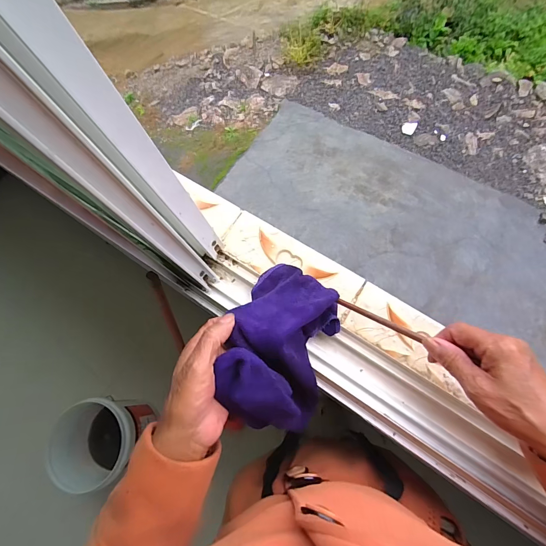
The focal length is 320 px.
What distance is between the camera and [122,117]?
207mm

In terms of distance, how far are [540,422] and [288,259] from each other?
0.30 meters

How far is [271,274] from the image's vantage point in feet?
1.29

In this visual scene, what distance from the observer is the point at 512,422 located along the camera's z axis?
25.1 centimetres

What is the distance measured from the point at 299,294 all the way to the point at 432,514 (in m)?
0.32

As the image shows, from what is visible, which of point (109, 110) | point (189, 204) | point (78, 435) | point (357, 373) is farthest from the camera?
point (78, 435)

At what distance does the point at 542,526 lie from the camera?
0.30 meters

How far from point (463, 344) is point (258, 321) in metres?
0.20

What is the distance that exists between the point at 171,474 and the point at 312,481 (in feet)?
0.52

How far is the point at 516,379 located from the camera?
0.834 feet

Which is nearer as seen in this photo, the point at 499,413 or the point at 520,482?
the point at 499,413

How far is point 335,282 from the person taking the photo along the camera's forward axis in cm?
42.5

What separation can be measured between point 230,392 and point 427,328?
0.836 ft

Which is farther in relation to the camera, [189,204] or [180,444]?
[189,204]

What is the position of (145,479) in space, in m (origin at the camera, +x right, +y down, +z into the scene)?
(-0.102, 0.165, 0.255)

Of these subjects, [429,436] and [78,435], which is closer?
[429,436]

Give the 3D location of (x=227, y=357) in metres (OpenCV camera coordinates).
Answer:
(-0.041, 0.076, 0.287)

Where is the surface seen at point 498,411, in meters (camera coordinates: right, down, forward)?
(0.182, 0.111, 0.257)

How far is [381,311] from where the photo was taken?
0.41 meters

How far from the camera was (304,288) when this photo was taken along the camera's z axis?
14.62 inches

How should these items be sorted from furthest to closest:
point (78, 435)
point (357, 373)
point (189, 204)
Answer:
point (78, 435) → point (357, 373) → point (189, 204)

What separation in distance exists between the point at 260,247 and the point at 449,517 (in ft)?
1.40

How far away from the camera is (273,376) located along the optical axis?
0.29 m
